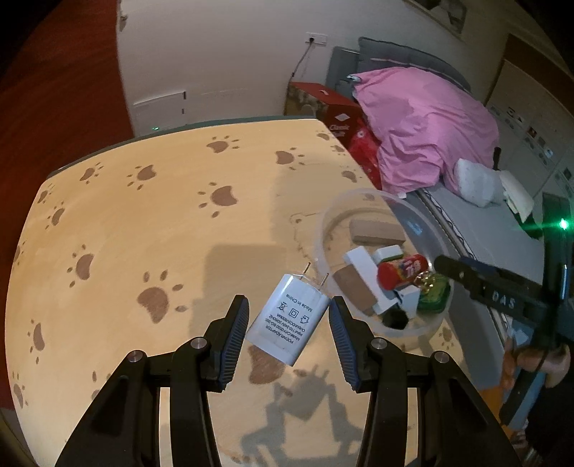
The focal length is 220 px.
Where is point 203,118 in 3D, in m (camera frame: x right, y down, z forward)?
(-0.634, -0.955, 1.392)

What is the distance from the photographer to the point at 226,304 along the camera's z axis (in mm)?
236

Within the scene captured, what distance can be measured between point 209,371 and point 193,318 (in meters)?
0.176

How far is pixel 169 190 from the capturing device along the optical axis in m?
0.310

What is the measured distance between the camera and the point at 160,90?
3.535ft

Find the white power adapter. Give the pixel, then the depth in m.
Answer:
(289, 319), 0.107 m

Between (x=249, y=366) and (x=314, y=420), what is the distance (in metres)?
0.093

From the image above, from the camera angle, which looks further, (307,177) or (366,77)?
(366,77)

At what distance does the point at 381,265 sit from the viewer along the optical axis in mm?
253

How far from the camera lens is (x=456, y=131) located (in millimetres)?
845

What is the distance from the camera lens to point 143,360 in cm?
6.3

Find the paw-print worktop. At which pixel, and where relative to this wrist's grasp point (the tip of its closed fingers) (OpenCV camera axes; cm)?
[144,222], offset (-20.8, -6.6, 14.2)

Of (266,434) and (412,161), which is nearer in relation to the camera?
(266,434)

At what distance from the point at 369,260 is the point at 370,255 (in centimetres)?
2.8

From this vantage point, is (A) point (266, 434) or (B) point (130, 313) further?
(B) point (130, 313)

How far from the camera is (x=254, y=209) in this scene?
31.2 centimetres

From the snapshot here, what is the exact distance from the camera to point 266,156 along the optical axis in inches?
15.02

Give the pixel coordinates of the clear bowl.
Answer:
[325,230]

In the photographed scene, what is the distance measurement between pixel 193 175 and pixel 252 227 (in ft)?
0.485

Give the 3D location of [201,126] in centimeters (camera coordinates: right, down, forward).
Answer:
(-19.4, -26.8, 42.4)
